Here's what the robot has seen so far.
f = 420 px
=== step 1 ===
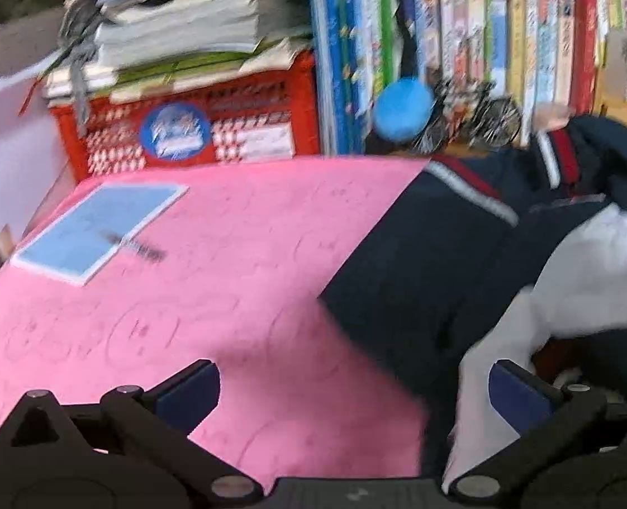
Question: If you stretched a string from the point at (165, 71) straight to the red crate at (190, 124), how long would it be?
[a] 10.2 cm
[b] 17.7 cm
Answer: a

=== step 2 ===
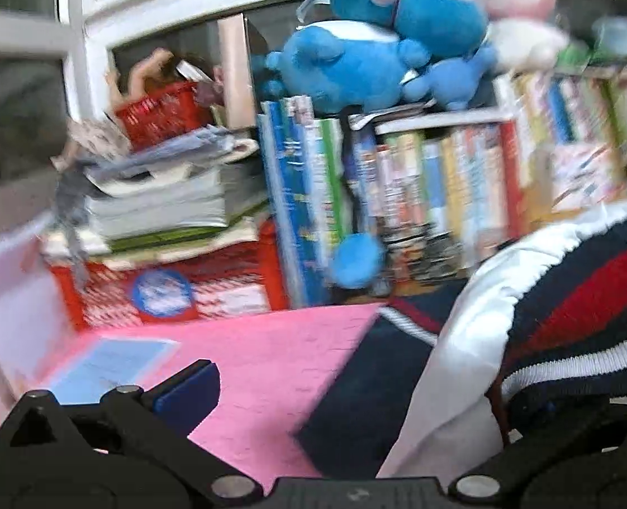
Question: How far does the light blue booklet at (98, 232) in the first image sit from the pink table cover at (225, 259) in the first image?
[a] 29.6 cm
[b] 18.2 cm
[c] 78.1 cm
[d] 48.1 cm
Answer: b

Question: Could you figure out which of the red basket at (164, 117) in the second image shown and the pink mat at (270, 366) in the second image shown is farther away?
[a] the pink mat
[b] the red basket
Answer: b

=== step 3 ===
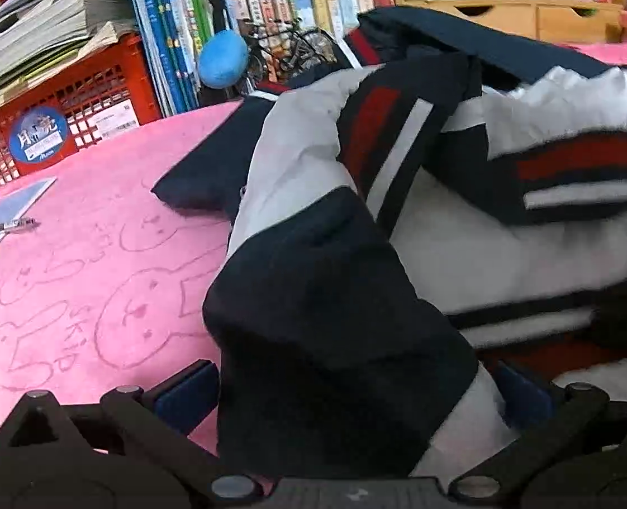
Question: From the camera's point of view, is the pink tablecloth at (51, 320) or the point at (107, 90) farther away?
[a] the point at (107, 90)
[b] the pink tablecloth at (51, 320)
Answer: a

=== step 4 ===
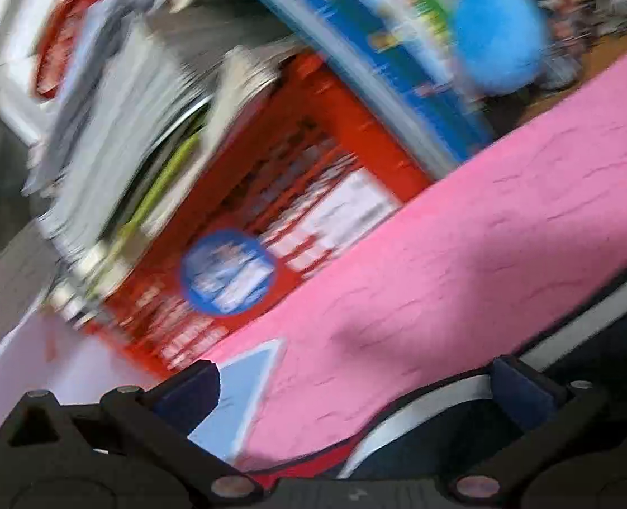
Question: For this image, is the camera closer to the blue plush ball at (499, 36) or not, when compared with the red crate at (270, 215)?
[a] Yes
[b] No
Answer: a

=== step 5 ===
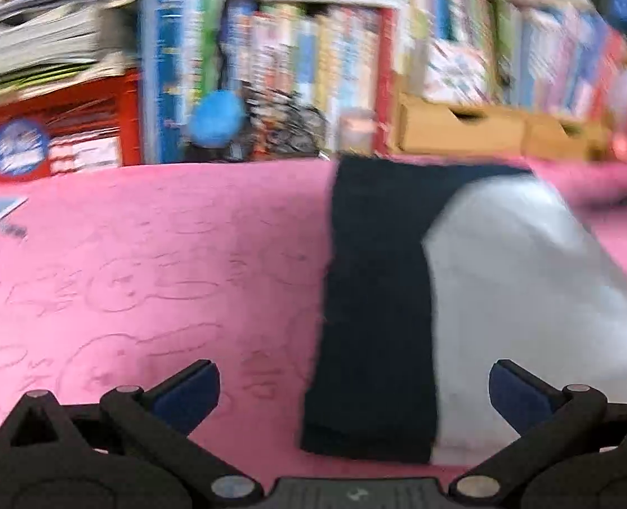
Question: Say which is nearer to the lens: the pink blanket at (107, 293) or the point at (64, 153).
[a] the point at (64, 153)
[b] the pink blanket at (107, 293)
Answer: b

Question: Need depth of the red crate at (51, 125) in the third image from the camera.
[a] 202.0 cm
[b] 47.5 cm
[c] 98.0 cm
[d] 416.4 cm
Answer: b

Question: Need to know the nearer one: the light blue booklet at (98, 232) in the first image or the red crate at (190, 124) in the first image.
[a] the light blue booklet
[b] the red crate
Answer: a

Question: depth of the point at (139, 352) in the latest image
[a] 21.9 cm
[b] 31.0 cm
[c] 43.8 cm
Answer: a

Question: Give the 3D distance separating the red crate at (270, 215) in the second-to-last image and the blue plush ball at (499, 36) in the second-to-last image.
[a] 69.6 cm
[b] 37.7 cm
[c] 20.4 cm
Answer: c

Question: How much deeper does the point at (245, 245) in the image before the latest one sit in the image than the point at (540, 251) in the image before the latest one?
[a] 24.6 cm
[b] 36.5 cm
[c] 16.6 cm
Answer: c

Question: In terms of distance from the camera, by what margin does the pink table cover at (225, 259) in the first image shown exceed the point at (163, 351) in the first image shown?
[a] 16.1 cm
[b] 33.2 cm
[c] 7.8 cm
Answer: c

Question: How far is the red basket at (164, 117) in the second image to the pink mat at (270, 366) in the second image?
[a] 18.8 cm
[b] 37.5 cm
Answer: b

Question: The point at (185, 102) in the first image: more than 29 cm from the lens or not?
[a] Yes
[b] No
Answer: a

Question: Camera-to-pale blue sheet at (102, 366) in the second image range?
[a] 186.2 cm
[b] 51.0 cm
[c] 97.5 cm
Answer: b

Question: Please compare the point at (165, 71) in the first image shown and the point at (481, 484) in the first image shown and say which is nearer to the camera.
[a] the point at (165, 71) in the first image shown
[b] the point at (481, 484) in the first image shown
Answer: b

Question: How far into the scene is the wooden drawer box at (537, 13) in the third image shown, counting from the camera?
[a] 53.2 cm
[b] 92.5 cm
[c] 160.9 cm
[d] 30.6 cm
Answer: a

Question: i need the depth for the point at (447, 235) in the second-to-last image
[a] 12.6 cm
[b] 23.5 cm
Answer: b

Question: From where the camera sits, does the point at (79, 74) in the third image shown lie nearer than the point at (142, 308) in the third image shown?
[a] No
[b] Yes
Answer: a

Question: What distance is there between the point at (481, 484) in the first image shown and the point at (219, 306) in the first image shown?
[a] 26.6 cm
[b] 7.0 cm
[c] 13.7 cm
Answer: a

